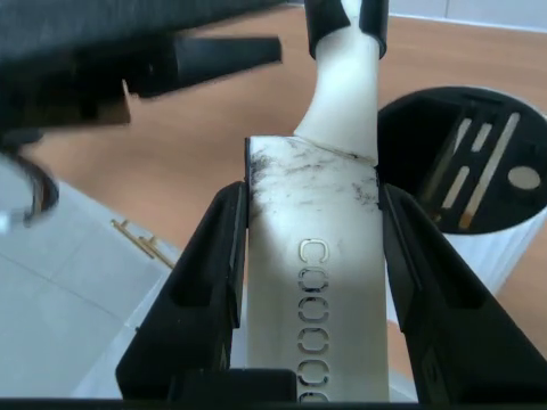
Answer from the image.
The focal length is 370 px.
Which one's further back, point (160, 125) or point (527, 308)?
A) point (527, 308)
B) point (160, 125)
B)
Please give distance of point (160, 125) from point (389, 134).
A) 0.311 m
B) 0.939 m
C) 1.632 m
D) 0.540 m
D)
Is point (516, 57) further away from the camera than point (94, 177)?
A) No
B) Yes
A)
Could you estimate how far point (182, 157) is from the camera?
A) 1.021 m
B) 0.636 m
B)
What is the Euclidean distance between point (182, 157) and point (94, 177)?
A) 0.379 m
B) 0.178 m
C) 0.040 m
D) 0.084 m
B)
